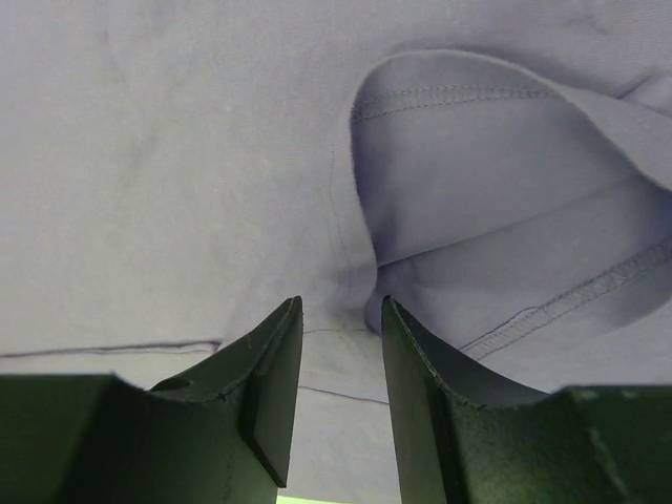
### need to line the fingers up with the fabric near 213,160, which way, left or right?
left

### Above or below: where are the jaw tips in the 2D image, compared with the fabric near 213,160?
below

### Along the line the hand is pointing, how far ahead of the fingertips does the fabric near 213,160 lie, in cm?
5.8 cm

